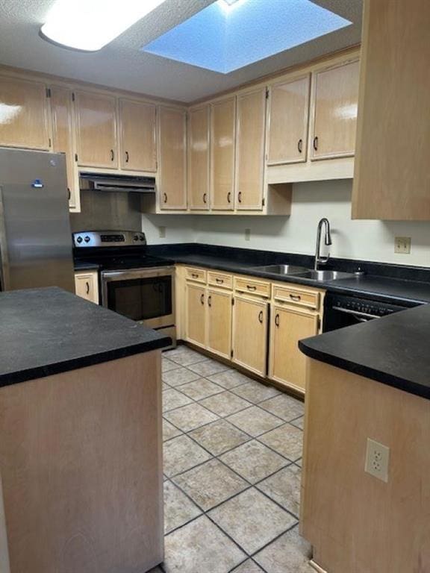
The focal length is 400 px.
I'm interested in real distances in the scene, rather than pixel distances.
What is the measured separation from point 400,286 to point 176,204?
240cm

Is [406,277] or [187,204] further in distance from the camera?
[187,204]

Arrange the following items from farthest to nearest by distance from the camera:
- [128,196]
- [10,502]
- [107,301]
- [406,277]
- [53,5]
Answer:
[128,196]
[107,301]
[406,277]
[53,5]
[10,502]

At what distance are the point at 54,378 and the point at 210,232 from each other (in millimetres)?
3453

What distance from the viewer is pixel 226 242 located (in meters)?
4.27

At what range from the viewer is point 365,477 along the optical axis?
4.21ft

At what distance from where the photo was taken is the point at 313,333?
2.73m

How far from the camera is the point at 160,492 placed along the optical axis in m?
1.47

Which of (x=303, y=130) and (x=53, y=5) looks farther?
(x=303, y=130)

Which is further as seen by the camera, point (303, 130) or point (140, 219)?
point (140, 219)

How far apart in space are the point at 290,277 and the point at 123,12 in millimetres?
1892

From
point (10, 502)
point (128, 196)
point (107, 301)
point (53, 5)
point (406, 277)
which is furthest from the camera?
point (128, 196)

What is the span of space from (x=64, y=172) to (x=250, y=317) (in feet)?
6.03

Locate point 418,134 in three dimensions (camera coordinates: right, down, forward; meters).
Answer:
(0.57, -0.42, 1.12)

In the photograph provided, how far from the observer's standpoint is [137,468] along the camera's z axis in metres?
1.40

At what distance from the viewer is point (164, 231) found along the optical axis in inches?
175

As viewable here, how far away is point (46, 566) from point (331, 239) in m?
2.75

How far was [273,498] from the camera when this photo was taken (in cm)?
193

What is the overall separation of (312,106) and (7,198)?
89.3 inches

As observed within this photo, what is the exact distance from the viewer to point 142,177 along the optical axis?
12.6ft

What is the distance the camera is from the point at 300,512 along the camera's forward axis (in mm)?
1518

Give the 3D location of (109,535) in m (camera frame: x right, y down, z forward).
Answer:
(-0.36, 0.84, 1.36)

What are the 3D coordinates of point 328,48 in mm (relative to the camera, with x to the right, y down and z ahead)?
(749, -1564, 2641)
